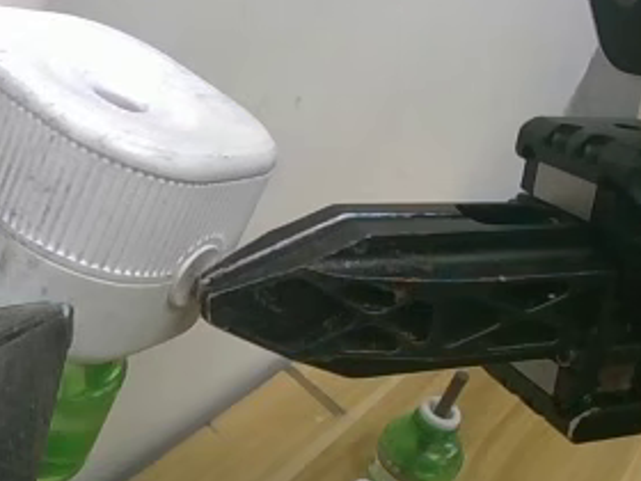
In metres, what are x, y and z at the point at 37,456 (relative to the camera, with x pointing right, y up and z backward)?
(-0.029, -0.022, -0.090)

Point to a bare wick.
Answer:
[452,392]

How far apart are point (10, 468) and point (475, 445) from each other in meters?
0.433

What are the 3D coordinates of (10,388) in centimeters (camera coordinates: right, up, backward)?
(-2.8, -1.3, -8.0)

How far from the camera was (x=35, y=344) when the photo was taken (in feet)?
0.292

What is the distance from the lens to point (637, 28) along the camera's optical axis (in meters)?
0.165

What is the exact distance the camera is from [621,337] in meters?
0.172

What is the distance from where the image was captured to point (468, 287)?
0.154m

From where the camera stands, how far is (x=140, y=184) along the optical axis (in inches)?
5.46

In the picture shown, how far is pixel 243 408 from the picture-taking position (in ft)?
1.544

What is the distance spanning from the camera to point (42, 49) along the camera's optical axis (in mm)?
149

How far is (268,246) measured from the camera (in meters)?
0.153

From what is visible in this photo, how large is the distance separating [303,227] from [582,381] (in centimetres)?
6.3

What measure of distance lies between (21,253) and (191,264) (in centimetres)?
2.7
